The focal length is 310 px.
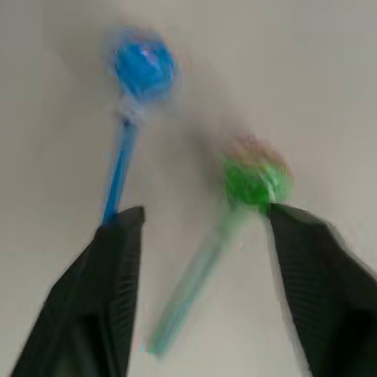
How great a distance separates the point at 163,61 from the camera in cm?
10.5

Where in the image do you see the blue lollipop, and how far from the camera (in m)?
[143, 65], 0.103 m

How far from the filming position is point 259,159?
105 millimetres

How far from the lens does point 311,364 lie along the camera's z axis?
7.5cm

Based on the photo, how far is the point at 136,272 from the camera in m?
0.083

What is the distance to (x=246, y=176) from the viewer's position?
0.103 metres

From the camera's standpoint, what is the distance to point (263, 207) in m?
0.101

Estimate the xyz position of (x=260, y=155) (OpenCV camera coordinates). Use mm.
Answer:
(25, -11, 108)

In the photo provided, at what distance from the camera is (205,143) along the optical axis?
11.9 cm

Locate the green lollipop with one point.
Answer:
[255, 178]

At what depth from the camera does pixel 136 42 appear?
0.104 m

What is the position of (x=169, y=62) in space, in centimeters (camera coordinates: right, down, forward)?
(-0.6, -4.3, 10.6)
